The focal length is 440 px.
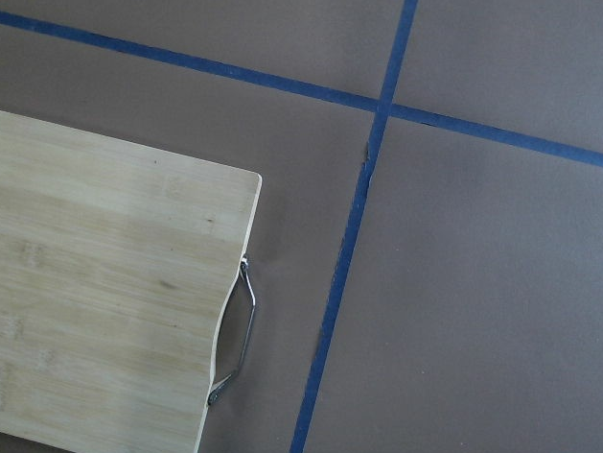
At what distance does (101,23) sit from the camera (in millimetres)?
359

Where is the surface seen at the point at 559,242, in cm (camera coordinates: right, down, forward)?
(20.3, 1.2, 34.8)

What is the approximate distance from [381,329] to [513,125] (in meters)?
0.192

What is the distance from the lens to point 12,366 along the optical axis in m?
0.350

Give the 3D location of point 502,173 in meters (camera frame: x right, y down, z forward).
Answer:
(0.159, -0.042, 0.349)

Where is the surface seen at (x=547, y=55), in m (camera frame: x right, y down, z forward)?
(0.195, -0.135, 0.349)

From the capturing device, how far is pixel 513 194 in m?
0.349

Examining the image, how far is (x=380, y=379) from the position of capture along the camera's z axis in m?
0.351

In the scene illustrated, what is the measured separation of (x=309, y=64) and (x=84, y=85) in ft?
0.598

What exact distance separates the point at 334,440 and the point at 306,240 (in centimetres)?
16.0

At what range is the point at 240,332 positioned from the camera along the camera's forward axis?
1.158 ft

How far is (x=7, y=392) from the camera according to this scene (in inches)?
13.83

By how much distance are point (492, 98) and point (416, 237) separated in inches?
4.92

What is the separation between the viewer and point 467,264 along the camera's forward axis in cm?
35.0

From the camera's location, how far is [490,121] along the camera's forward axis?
1.148 ft

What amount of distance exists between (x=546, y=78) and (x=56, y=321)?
1.414 feet

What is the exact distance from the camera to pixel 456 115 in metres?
0.351

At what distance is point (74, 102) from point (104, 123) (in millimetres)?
31
